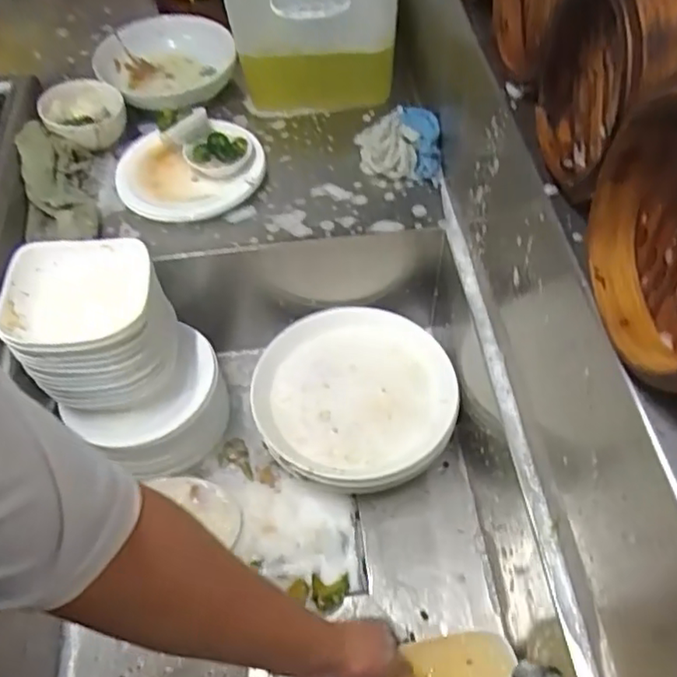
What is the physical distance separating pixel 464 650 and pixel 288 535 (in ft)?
0.801

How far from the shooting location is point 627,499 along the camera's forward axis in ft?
2.348

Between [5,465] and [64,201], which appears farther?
[64,201]

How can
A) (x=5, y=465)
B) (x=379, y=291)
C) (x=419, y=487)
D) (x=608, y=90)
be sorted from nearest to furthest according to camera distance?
1. (x=5, y=465)
2. (x=608, y=90)
3. (x=419, y=487)
4. (x=379, y=291)

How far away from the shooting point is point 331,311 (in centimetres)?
90.0

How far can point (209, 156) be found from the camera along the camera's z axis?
0.873m

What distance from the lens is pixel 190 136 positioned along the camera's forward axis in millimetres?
875

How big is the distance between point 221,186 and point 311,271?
160 millimetres

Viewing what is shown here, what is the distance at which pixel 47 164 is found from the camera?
86.9 centimetres

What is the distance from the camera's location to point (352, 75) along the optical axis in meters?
0.939

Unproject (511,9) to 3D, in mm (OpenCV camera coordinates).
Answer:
(159, -299, 603)

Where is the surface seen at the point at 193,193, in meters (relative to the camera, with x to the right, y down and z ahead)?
(-0.193, -0.191, 0.868)

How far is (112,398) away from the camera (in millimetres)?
720

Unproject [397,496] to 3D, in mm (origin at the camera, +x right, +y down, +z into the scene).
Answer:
(76, 204, 794)

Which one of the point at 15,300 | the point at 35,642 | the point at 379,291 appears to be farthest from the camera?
the point at 379,291

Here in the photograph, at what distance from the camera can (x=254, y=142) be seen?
88.6 cm

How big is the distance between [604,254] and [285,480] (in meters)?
0.523

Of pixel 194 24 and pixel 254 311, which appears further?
pixel 194 24

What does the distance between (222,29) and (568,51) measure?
0.640 meters

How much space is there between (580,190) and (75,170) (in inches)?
26.60

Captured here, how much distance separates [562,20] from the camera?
1.654ft

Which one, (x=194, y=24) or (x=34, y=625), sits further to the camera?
(x=194, y=24)

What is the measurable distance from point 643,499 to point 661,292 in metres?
0.406
